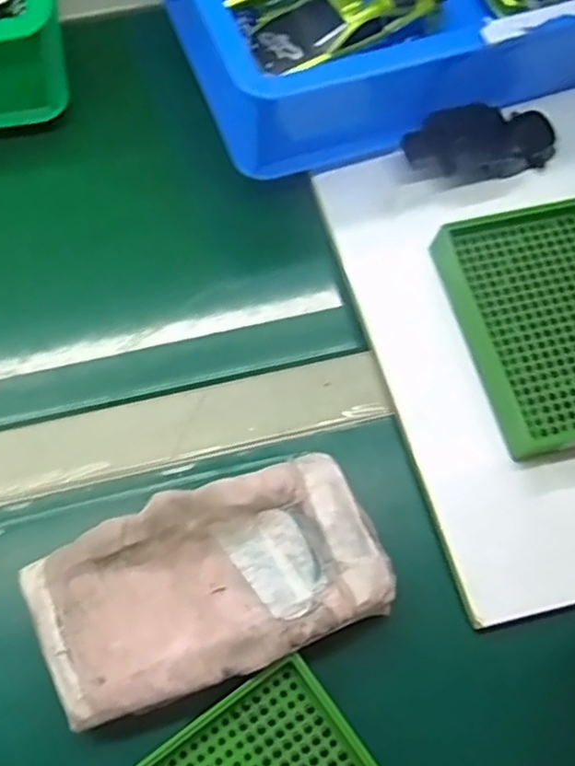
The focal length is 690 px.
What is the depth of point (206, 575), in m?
0.323
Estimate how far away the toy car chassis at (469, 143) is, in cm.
43.0
